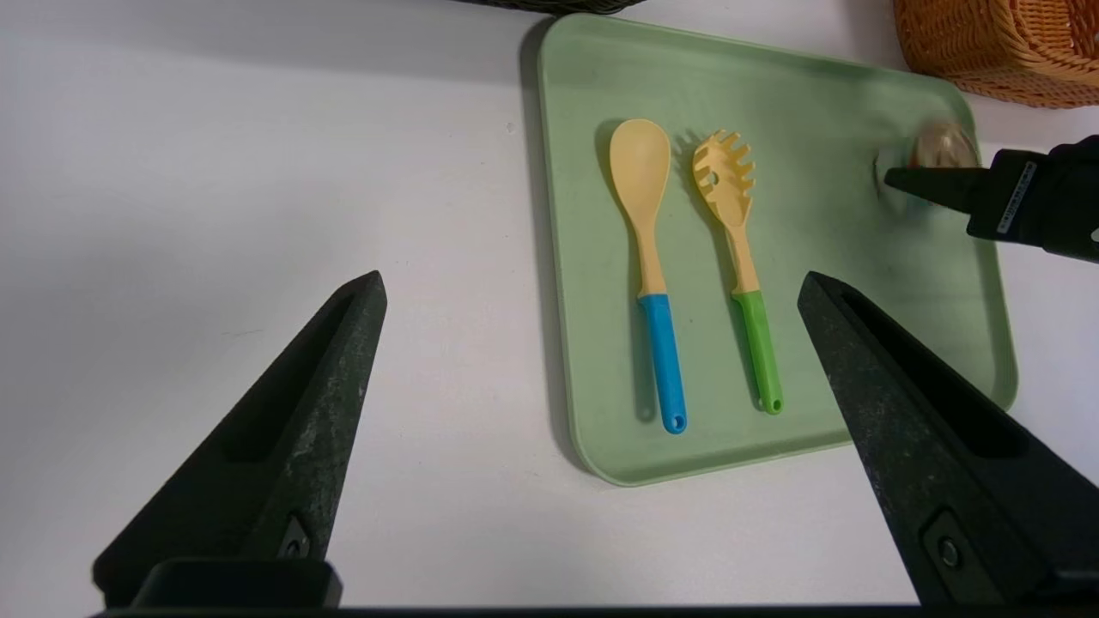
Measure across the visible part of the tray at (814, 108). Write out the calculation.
True size ≈ 27.1 cm
Opposite edges: (730, 40), (802, 451)
Size in pixels = √((802 − 730)² + (451 − 40)²) = 417 px
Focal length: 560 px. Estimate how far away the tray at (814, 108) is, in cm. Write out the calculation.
Distance = focal length × true size / size in pixels = 560 × 27.1 / 417 = 36.4 cm
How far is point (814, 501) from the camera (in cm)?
34.9
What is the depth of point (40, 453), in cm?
21.8
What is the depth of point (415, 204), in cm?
28.3
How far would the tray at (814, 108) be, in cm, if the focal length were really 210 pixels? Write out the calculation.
Distance = focal length × true size / size in pixels = 210 × 27.1 / 417 = 13.6 cm
